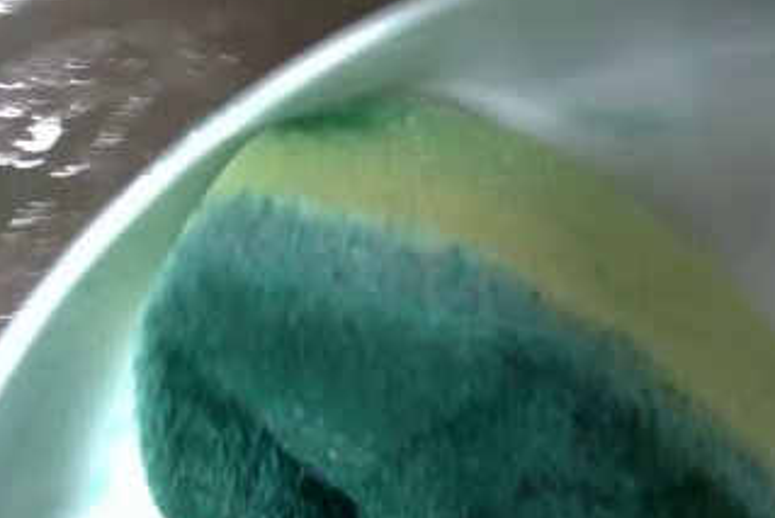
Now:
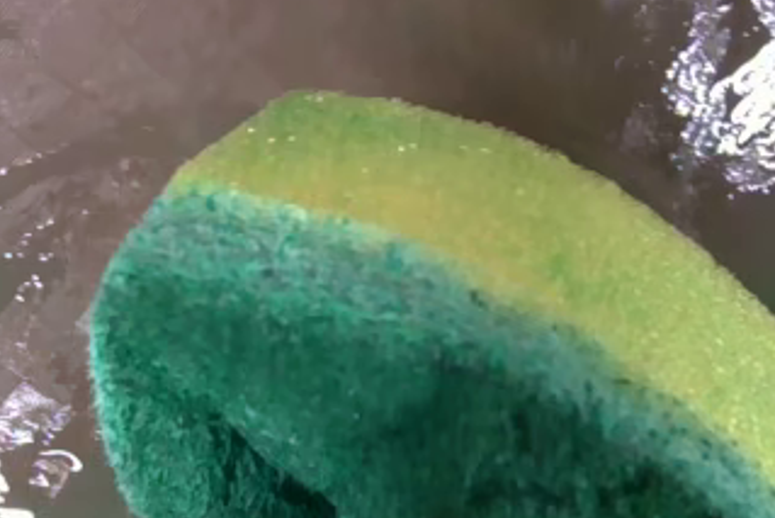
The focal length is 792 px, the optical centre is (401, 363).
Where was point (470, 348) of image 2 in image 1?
moved
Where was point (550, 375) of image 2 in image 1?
moved
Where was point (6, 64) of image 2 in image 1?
out of view
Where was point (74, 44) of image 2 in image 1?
out of view
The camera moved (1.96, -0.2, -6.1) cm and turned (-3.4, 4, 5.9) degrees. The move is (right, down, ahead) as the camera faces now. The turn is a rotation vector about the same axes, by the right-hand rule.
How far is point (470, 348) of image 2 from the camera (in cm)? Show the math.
Same point in image 1: it moved, so can't triangulate
Estimated depth: about 6.9 cm
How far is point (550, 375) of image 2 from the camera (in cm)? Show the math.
Same point in image 1: it moved, so can't triangulate
Estimated depth: about 6.9 cm
